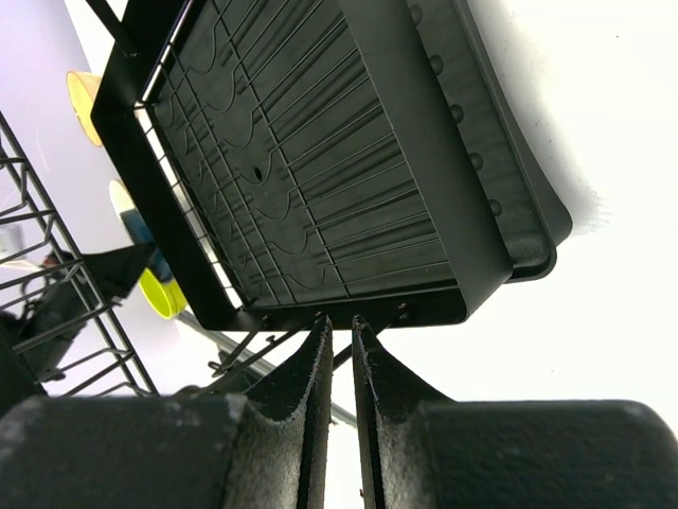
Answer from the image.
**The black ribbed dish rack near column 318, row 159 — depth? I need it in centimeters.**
Depth: 33.9 centimeters.

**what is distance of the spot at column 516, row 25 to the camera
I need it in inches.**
About 9.0 inches.

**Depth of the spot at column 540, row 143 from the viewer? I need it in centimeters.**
24.8 centimeters.

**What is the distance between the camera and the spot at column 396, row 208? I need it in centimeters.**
The depth is 30.3 centimeters.

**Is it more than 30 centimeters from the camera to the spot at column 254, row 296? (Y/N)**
Y

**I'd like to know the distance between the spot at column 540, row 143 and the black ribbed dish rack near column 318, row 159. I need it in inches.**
About 6.6 inches.

